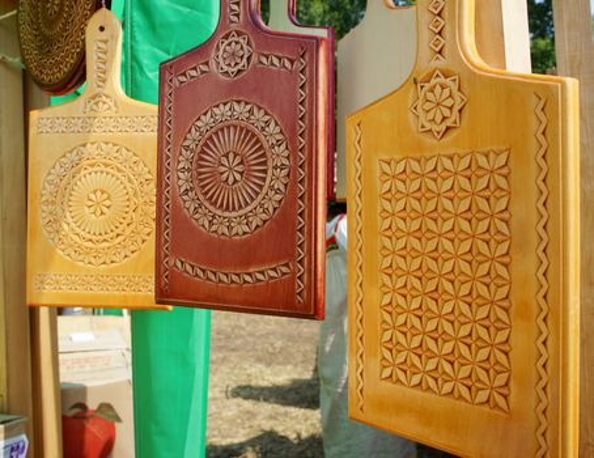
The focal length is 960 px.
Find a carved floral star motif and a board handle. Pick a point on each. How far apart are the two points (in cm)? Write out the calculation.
Carved floral star motif: at (438, 104), depth ≈ 79.5 cm
Board handle: at (104, 54), depth ≈ 106.3 cm
Gap across the image ≈ 34.2 cm
Depth gap = 106.3 − 79.5 = 26.8 cm
Straight-line distance = √(gap across the image² + depth gap²) = √(34.2² + 26.8²) = 43.4 cm
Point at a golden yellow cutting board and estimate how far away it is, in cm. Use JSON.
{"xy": [94, 190], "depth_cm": 107.1}
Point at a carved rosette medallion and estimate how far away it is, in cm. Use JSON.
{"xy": [233, 169], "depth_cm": 90.4}
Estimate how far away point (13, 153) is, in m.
1.271
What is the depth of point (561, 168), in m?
0.731
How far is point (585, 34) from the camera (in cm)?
91.8
